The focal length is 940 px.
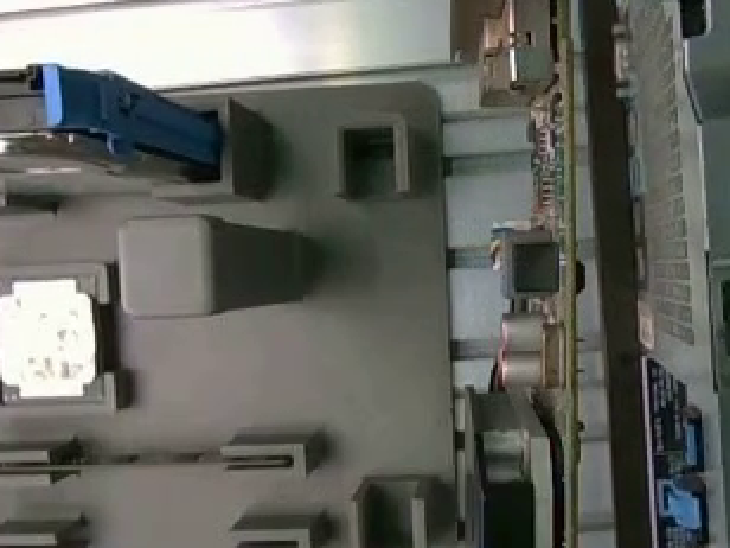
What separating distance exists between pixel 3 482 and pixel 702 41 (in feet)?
1.09

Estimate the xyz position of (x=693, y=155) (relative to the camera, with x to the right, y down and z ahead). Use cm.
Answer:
(8.5, -3.1, 23.5)

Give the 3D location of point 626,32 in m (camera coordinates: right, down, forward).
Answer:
(0.101, -0.094, 0.357)

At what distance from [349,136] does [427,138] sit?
43mm

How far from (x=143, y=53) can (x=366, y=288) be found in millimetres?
144

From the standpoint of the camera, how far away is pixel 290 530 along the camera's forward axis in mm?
391

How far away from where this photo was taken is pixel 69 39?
1.431ft

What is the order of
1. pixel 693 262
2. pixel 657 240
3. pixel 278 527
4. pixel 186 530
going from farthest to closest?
pixel 186 530 → pixel 278 527 → pixel 657 240 → pixel 693 262

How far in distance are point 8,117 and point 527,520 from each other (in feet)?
0.66

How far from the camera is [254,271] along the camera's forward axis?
0.33 m

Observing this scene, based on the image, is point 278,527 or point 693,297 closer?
point 693,297

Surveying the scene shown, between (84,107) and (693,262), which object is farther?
(84,107)

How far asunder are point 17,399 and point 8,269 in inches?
2.24

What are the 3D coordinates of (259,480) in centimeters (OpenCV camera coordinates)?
(-4.6, 9.1, 41.6)

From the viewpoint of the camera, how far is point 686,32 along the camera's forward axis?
9.47 inches

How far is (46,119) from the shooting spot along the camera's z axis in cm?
26.1

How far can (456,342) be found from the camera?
406mm

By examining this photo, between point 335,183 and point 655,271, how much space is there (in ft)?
0.42

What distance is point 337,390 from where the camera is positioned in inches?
16.17

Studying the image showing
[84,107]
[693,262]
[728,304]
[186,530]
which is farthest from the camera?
[186,530]

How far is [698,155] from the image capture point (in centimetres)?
22.9

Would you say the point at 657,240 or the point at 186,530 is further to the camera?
the point at 186,530

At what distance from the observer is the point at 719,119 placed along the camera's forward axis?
224 millimetres
